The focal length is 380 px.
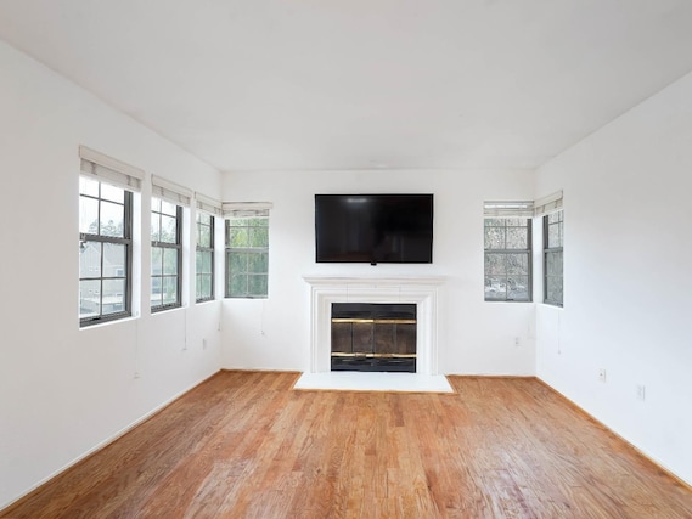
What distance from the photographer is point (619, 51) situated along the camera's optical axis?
210 cm

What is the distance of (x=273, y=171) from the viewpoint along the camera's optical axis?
502 centimetres

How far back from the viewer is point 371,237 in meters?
4.82

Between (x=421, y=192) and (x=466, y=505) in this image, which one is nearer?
(x=466, y=505)

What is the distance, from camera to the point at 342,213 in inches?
191

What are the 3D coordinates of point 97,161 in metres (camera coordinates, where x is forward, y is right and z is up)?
(2.90, -1.83, 0.73)

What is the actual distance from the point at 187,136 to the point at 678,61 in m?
3.81

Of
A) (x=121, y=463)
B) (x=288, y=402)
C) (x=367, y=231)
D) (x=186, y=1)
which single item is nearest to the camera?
(x=186, y=1)

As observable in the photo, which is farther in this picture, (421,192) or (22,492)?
(421,192)

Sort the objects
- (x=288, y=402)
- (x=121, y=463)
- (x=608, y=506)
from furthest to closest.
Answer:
(x=288, y=402)
(x=121, y=463)
(x=608, y=506)

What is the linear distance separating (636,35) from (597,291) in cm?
215

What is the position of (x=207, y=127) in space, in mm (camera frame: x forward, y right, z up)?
(3461, -1230, 1181)

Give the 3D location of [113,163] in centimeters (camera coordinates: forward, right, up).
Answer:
(306, -181, 75)

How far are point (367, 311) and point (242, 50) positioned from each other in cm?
338

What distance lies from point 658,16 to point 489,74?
85 cm

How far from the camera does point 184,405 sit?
381 cm

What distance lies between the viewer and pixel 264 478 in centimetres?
250

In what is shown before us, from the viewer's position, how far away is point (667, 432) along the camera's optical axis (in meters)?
2.52

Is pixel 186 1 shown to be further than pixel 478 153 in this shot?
No

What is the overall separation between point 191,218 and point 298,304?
1.65 m

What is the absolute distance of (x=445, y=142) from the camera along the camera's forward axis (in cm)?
376

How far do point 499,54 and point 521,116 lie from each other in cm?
106

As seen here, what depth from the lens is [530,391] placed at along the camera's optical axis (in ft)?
13.6
